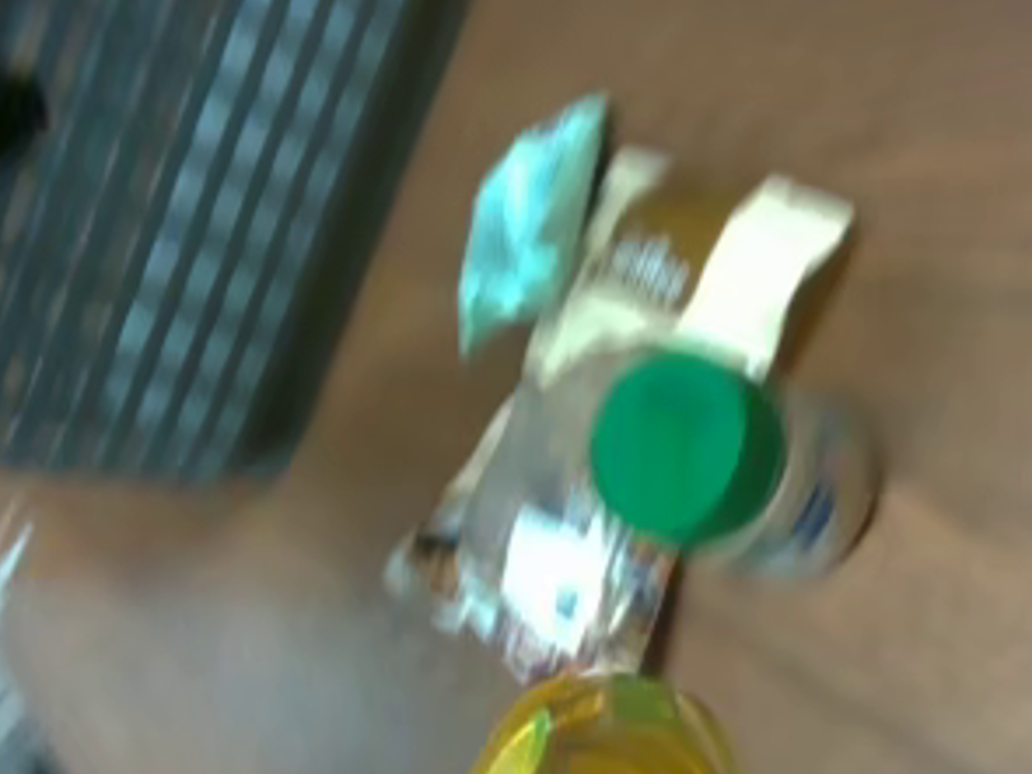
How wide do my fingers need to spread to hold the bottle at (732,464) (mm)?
Approximately 57 mm
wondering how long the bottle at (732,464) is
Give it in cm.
Approximately 10 cm
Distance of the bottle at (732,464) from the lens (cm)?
Approximately 35 cm
